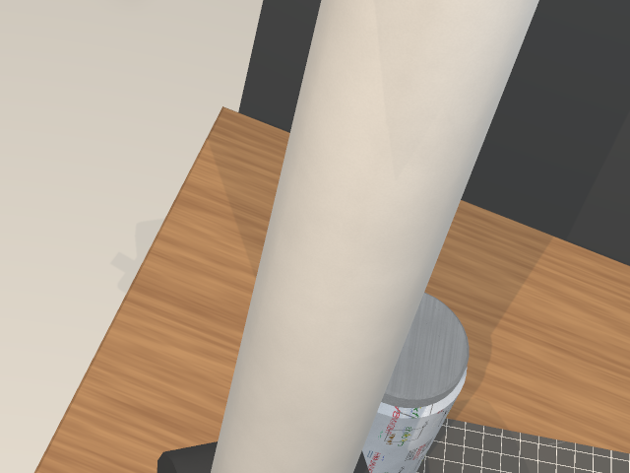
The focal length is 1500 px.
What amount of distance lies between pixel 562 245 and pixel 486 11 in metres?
0.73

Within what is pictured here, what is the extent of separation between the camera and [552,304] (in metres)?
1.14

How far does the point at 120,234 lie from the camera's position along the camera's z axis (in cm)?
195.5

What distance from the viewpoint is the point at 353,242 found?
1.792ft

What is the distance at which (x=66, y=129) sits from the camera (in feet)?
6.67

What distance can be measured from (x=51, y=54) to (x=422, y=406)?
4.313ft

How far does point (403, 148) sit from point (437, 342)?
0.43 m

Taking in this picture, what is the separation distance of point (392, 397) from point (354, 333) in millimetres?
316

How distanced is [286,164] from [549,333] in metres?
0.60

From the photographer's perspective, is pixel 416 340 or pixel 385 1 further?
pixel 416 340

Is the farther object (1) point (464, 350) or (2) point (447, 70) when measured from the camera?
(1) point (464, 350)

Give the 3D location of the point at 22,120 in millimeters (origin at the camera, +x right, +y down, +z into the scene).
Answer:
(-395, -156, 2029)

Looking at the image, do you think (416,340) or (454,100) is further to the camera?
(416,340)

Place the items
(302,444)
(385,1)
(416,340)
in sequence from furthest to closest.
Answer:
1. (416,340)
2. (302,444)
3. (385,1)

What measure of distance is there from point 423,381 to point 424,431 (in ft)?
0.15

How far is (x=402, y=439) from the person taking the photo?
94.0 centimetres

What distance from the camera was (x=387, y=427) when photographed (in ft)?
3.04

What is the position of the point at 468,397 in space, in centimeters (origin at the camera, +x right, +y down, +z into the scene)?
(11.0, 11.5, 107.6)

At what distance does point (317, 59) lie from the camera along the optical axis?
50.6cm

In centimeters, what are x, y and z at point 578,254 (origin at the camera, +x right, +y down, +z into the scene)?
(20.4, 1.4, 116.6)

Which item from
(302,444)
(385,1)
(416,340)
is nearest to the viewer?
(385,1)

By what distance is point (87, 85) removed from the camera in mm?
2082

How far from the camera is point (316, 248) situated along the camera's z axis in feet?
1.83
